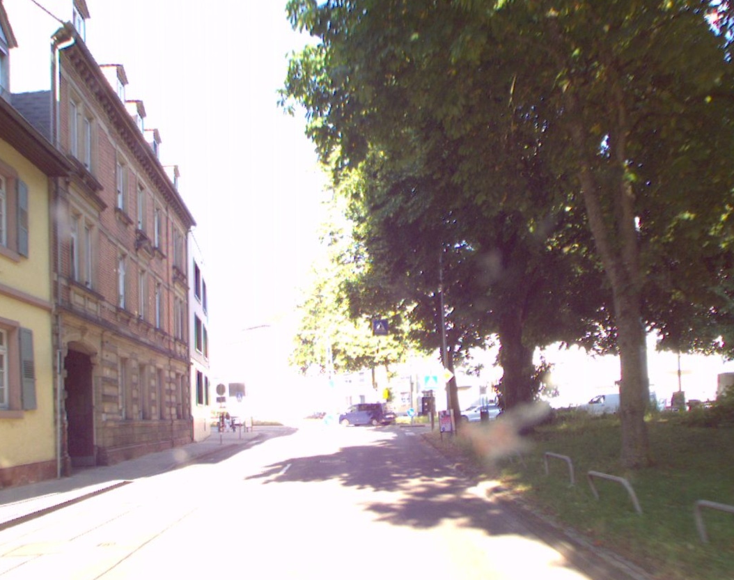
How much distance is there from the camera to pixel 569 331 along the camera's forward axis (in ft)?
71.5

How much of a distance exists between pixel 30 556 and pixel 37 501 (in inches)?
198

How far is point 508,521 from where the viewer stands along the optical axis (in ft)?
28.4

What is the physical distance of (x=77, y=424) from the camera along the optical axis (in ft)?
65.7

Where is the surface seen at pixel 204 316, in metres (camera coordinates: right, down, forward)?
(-10.32, 1.71, 42.03)

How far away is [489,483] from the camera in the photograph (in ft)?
40.4

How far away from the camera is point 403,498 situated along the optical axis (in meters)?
10.9

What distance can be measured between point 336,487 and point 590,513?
582 centimetres

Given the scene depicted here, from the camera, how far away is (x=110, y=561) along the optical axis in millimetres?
6636

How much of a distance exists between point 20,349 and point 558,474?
11873mm

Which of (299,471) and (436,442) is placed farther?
(436,442)

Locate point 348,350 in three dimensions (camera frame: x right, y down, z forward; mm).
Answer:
(-1874, 5458, 60020)

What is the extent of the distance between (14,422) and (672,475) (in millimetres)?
13099

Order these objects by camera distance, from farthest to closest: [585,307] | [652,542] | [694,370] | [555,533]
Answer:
[694,370]
[585,307]
[555,533]
[652,542]

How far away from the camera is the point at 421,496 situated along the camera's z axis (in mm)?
11279

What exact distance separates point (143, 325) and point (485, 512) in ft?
63.3

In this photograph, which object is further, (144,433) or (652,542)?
(144,433)

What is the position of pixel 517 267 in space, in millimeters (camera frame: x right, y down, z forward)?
(4615, -580, 21895)

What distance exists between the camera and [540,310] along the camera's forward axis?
22867 millimetres

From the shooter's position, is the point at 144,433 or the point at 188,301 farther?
the point at 188,301

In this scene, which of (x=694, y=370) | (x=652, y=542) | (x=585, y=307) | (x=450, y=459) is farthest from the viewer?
(x=694, y=370)

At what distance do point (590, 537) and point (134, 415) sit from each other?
19.9m

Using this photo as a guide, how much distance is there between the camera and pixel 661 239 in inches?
557
